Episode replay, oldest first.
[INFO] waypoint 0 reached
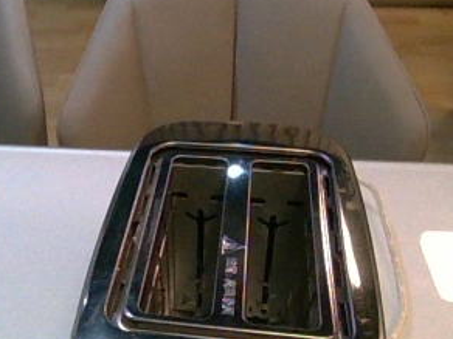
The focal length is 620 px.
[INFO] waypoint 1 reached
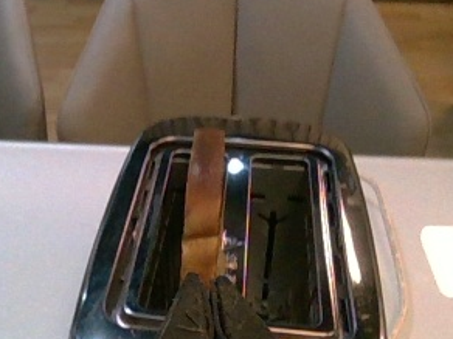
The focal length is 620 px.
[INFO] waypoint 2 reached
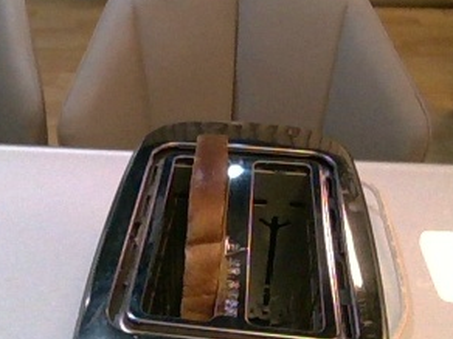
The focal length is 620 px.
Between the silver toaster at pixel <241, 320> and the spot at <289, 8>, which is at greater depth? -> spot at <289, 8>
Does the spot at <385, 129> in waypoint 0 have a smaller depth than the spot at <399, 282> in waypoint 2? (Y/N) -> N
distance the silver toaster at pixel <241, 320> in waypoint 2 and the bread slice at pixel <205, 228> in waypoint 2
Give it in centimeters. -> 4.8
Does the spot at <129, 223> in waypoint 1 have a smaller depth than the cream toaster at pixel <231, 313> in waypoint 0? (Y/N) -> N
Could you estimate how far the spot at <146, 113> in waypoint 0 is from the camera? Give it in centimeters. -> 88.3
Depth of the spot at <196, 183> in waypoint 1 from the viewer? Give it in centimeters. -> 32.2
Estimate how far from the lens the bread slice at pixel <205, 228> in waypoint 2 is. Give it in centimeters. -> 31.1
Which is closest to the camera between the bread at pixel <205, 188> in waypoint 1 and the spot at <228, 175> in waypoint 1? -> bread at pixel <205, 188> in waypoint 1
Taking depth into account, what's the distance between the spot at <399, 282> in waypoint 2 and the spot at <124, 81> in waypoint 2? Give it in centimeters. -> 45.0
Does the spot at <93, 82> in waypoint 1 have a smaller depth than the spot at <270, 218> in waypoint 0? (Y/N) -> N
